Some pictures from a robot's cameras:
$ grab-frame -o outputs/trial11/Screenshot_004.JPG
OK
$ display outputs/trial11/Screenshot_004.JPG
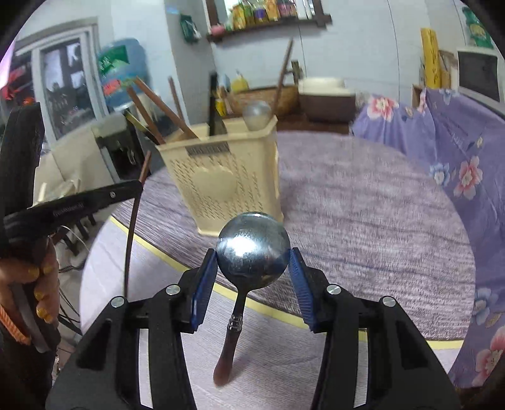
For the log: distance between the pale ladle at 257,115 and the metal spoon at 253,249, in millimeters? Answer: 178 mm.
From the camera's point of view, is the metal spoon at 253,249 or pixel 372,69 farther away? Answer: Pixel 372,69.
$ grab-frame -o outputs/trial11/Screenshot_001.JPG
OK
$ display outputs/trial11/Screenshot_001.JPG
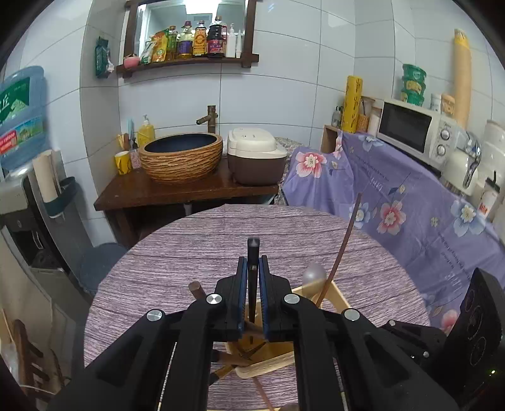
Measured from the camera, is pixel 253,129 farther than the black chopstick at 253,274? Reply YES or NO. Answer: YES.
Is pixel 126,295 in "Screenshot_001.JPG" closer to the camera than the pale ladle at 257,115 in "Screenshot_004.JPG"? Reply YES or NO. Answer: NO.
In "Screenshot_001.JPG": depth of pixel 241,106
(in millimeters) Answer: 987 mm.
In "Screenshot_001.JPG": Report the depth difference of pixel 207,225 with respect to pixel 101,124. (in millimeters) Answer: -87 mm.
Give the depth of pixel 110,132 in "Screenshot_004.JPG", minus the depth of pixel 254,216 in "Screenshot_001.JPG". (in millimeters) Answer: 217 mm.
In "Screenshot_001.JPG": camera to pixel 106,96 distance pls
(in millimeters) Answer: 615 mm.
